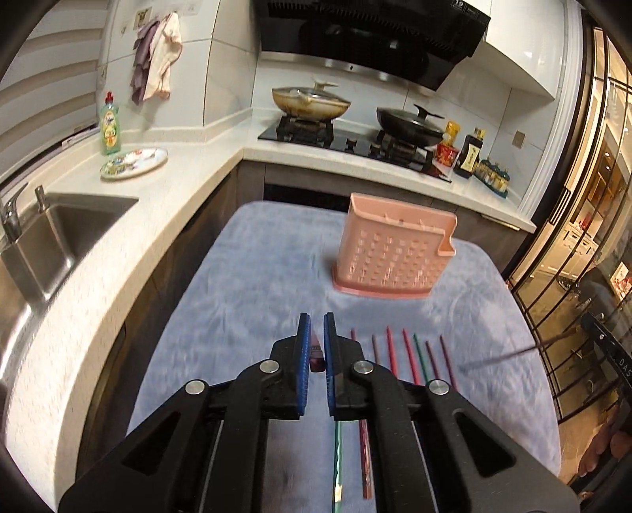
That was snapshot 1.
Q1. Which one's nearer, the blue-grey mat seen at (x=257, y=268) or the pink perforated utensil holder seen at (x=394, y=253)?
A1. the pink perforated utensil holder

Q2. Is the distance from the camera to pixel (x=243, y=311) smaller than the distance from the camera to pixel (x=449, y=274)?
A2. yep

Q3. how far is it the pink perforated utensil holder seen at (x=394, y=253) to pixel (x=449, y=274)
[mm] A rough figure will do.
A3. roughly 229 mm

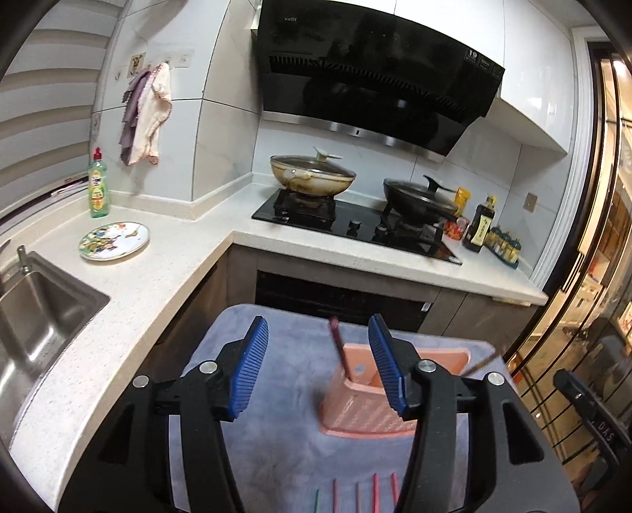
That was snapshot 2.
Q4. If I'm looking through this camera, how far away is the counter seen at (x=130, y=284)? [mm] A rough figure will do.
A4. roughly 360 mm

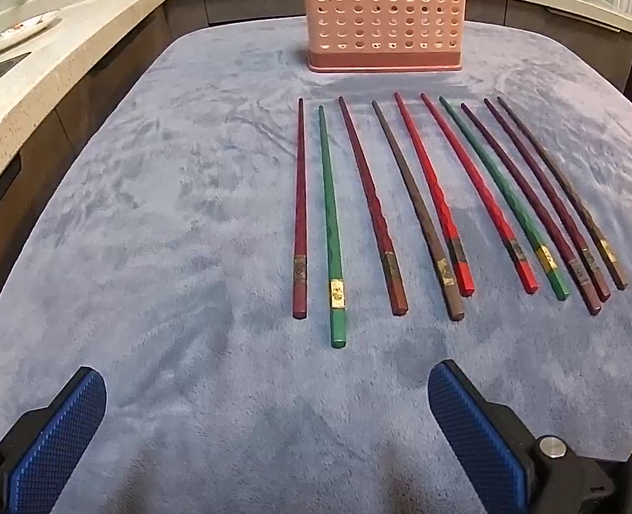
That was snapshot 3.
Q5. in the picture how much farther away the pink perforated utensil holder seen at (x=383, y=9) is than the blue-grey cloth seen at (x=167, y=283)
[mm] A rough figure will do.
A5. roughly 128 mm

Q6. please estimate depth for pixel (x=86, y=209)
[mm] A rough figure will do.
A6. roughly 275 mm

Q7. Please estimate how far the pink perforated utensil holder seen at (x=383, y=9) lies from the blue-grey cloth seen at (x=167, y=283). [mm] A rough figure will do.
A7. roughly 346 mm

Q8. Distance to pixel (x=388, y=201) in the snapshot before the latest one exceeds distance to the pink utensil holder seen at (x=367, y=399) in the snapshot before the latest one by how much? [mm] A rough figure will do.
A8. roughly 663 mm

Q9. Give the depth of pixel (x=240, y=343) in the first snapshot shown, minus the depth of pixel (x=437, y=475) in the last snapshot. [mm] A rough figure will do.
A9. 138 mm

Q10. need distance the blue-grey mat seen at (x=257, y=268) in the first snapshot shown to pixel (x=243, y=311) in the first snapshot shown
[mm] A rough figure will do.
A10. roughly 90 mm

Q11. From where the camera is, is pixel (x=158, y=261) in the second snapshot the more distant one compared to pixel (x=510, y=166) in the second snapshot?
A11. nope

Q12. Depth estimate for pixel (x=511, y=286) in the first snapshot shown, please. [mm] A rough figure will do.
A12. roughly 1016 mm

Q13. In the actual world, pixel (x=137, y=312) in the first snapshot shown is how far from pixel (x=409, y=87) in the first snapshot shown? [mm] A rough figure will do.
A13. roughly 1353 mm

